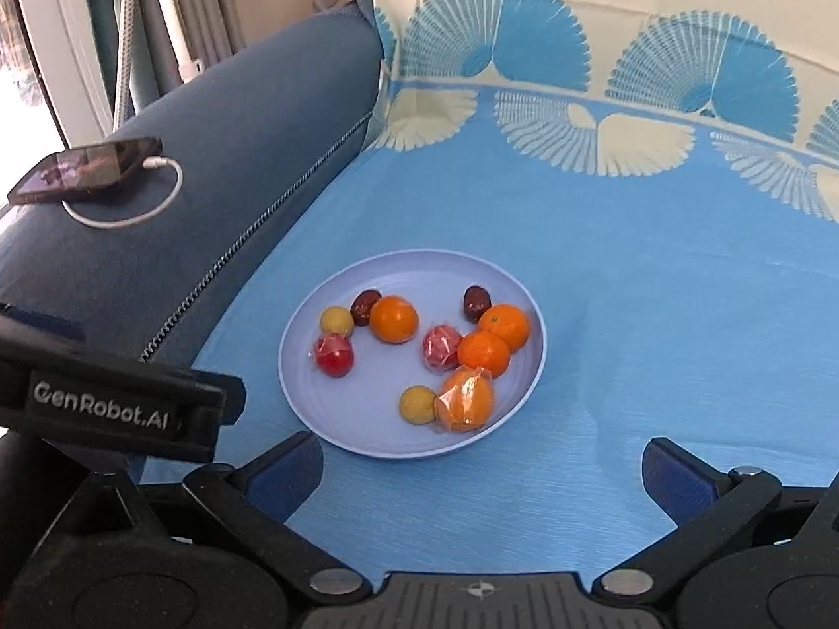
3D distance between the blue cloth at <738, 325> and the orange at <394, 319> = 0.290 metres
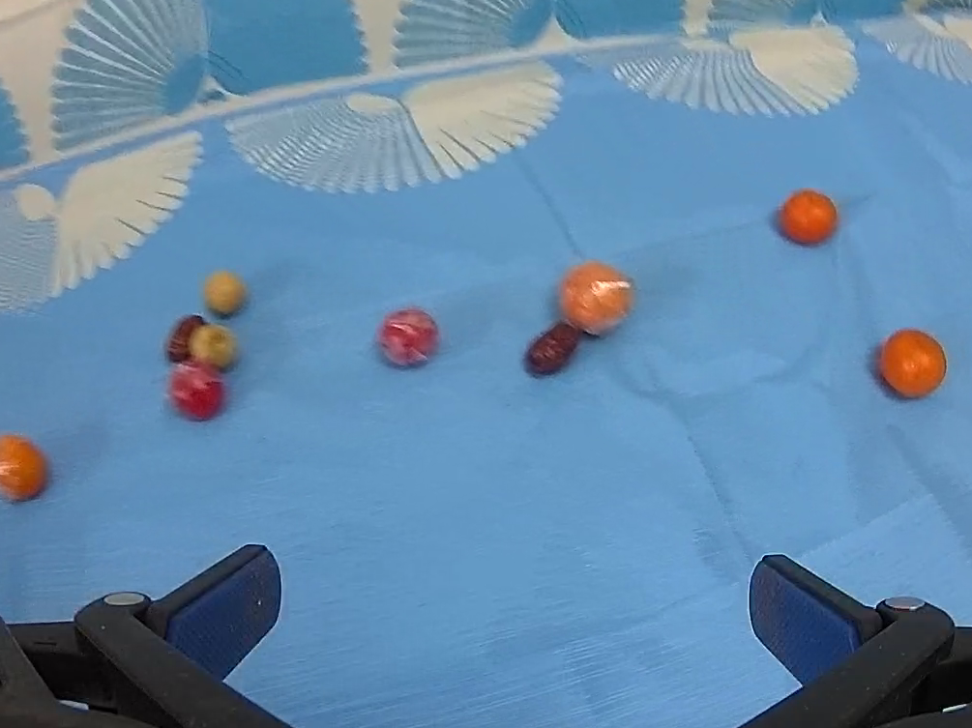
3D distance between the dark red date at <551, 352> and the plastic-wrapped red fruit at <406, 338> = 0.076 metres
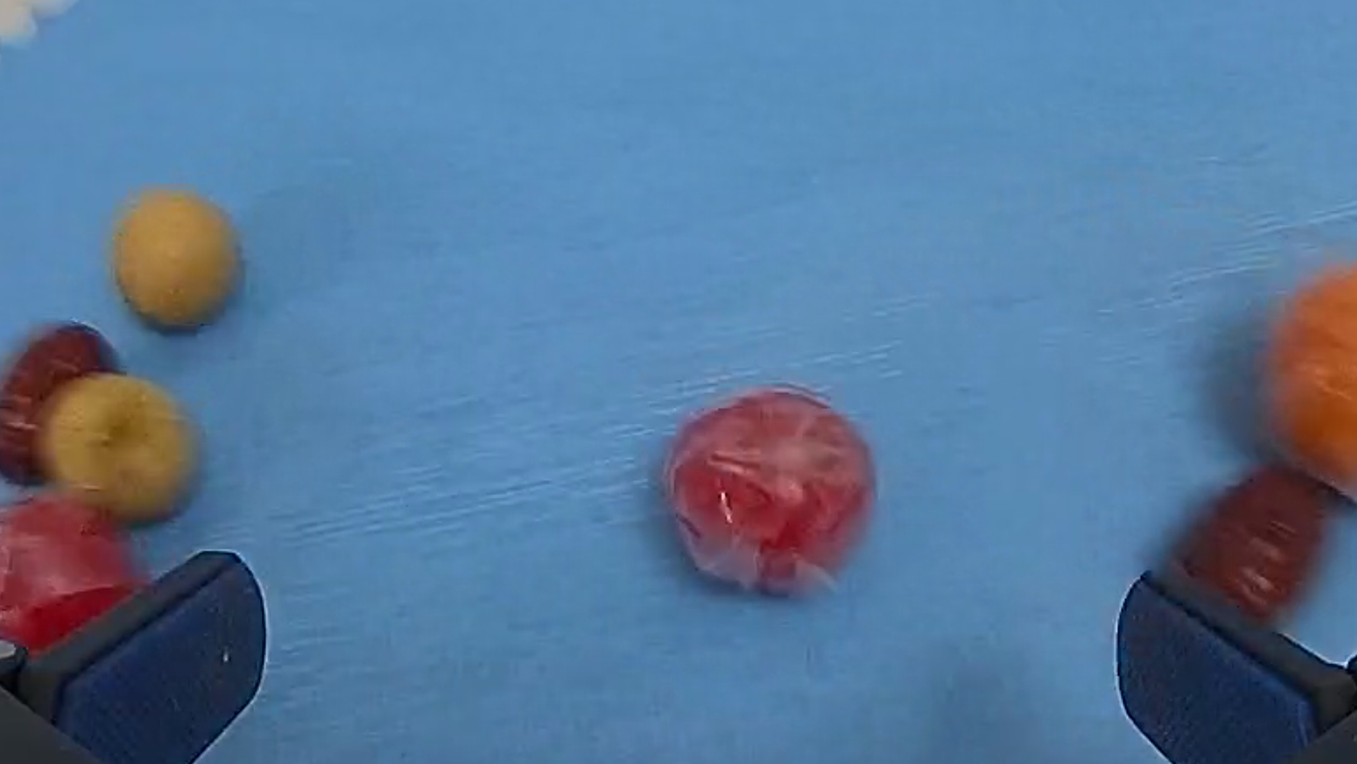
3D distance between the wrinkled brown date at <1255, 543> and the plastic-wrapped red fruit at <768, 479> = 0.077 metres
